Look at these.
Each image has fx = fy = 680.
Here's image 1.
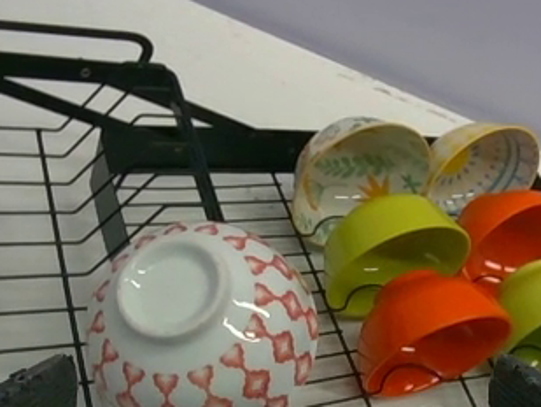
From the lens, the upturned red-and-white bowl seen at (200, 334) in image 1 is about 281 millimeters away.
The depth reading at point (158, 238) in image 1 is 311 millimeters.
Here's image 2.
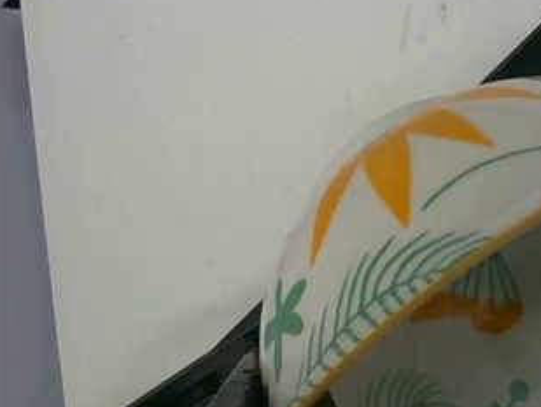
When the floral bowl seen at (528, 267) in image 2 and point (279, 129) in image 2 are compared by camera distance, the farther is point (279, 129) in image 2.
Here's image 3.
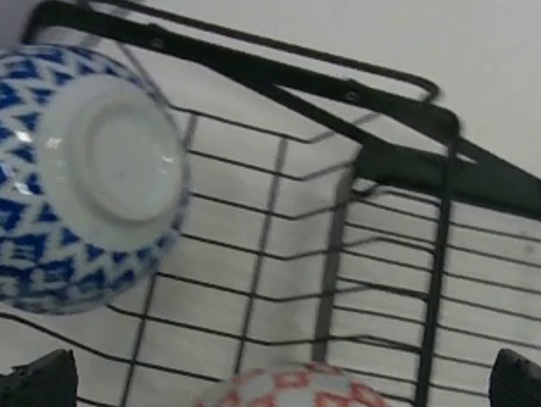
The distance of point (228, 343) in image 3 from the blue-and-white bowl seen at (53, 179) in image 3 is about 184 millimeters.
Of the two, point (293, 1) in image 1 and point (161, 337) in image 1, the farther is point (293, 1) in image 1.
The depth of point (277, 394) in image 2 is 107 millimeters.
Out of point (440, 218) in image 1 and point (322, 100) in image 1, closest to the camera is point (440, 218) in image 1.
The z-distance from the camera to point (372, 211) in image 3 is 434 millimeters.
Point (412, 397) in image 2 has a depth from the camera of 161 millimeters.
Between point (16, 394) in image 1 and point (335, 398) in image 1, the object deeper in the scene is point (335, 398) in image 1.
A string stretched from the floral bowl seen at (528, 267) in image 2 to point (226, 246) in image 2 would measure 177 millimeters.
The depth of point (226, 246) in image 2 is 321 millimeters.
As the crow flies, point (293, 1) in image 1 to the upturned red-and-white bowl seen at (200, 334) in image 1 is 527 millimeters.
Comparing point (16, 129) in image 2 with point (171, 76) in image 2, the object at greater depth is point (16, 129) in image 2.
